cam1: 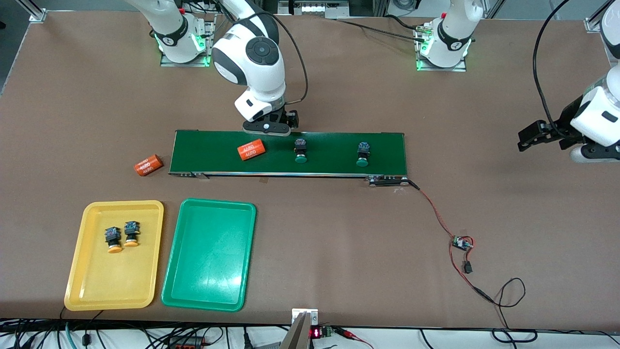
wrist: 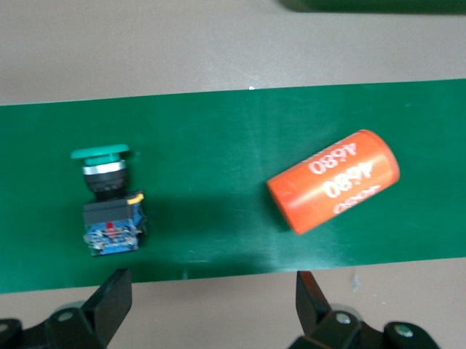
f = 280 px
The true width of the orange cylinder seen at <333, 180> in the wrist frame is 4.6 cm.
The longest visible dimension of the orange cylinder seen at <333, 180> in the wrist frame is 9.1 cm.
